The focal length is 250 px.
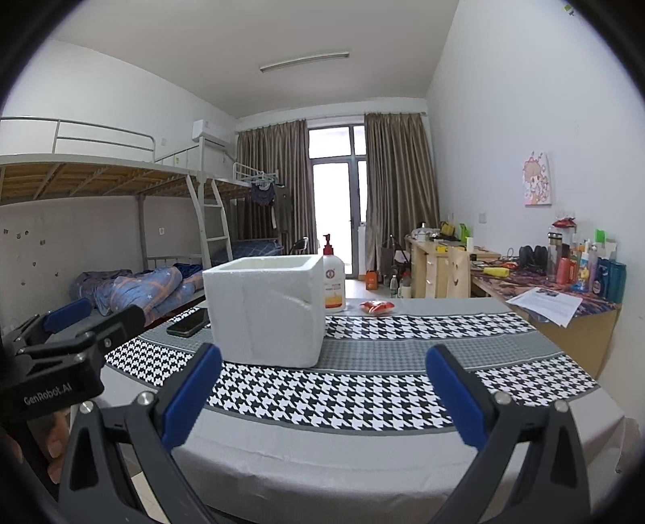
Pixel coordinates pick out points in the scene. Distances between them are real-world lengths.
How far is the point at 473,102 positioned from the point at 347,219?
2.714 m

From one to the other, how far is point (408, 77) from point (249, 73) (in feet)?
7.456

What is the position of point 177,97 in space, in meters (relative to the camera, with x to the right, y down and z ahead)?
(-2.048, -2.490, 2.336)

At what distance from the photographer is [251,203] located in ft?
13.313

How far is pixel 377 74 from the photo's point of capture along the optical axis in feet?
8.590

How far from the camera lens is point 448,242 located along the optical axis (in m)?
2.316

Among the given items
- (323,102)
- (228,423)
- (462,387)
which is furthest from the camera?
(323,102)

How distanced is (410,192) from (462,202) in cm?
123.0

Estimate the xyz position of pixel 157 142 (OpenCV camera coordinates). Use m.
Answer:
(-2.052, -1.638, 2.224)

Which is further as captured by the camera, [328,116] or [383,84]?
[328,116]

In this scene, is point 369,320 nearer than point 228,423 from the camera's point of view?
No

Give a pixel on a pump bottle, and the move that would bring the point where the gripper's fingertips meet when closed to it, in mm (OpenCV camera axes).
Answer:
(333, 282), offset (24, -18, 472)

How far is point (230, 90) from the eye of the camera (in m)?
2.791

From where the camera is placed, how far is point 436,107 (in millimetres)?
2645

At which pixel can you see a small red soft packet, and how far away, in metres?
[377, 307], 0.579 metres

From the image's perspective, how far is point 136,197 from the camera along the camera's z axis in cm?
207.4

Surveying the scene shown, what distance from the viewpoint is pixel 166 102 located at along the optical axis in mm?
2168

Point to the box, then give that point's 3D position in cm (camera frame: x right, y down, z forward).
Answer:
[267, 310], at (-8.1, 5.3, 35.4)

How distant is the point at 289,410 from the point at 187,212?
344.0 centimetres

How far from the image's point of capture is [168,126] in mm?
2331
